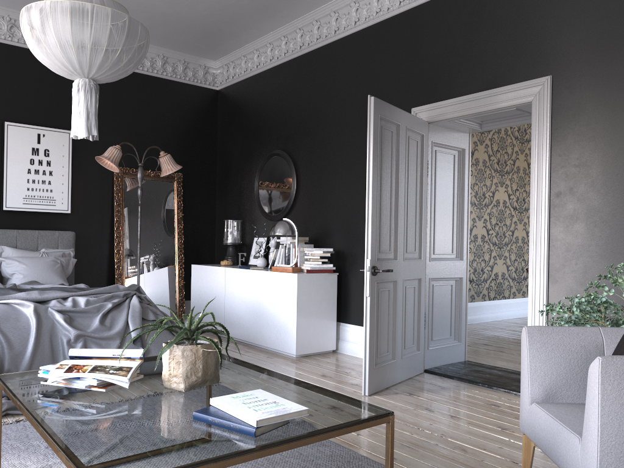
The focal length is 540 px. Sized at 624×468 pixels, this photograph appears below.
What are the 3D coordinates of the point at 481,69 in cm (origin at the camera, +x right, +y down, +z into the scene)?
(146, -152, 467)

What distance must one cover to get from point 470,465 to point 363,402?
119cm

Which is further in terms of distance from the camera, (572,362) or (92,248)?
(92,248)

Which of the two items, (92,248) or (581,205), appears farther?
(92,248)

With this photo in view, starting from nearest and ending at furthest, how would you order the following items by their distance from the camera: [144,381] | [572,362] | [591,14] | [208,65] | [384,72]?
1. [144,381]
2. [572,362]
3. [591,14]
4. [384,72]
5. [208,65]

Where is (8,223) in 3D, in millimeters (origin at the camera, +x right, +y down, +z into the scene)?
(-3651, -251, 6506)

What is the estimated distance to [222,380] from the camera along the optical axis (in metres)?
2.44

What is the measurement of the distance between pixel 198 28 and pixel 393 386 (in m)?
5.03

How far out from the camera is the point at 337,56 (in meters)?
6.14

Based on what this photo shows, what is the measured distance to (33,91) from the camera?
6.66 meters

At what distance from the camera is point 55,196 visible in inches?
267

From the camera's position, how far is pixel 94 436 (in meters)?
1.71

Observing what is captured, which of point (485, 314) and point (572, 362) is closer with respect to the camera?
point (572, 362)

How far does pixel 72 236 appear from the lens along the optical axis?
22.4ft

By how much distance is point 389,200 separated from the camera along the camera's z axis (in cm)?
454

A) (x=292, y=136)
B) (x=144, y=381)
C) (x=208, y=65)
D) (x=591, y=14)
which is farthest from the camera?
(x=208, y=65)

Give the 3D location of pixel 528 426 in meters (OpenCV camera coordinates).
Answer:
(1.05, 0.88, 2.62)

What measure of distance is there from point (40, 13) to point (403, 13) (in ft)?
11.3

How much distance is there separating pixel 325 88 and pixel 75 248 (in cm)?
379

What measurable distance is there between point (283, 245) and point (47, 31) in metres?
3.62

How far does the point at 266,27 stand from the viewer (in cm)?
680

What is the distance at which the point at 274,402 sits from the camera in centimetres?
194

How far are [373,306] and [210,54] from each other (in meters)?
5.16
